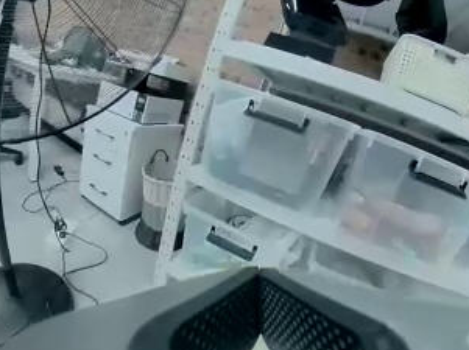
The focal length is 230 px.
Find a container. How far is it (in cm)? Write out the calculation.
Location: (273, 148)
Endpoints: (208, 126), (332, 169)
Size in the image = √((332 - 208)² + (169 - 126)²) = 131 px
Actual size ≈ 36.8 cm
Depth = focal length · actual size / size in the image = 230 · 36.8 / 131 = 64.6 cm
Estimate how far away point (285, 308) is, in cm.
8.4
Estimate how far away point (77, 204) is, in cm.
117.1
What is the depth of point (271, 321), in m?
0.091
